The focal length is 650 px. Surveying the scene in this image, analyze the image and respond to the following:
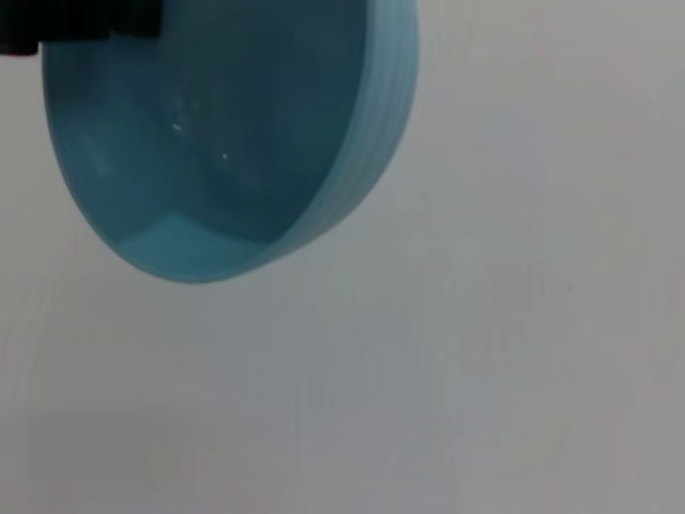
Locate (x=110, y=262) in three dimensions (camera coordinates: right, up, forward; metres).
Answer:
(-0.167, -0.003, 0.457)

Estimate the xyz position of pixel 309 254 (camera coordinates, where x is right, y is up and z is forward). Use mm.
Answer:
(-28, 3, 453)

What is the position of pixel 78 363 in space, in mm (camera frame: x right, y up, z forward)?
(-187, -73, 452)

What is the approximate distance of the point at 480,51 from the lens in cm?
46.1

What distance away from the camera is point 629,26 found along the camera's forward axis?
1.506 feet

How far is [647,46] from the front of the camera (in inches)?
17.99

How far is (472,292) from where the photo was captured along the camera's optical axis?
445 mm

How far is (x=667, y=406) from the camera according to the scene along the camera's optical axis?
0.434 meters

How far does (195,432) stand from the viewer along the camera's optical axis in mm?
446

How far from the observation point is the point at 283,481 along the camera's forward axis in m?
0.442

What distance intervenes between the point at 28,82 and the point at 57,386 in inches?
8.53

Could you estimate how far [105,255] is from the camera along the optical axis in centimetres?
45.7

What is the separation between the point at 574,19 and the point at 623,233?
0.509ft

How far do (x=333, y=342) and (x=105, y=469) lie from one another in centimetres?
17.7

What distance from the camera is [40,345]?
455 millimetres

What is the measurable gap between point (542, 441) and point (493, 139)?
20.8cm

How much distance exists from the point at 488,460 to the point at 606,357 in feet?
0.345

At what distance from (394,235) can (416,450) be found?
147 millimetres
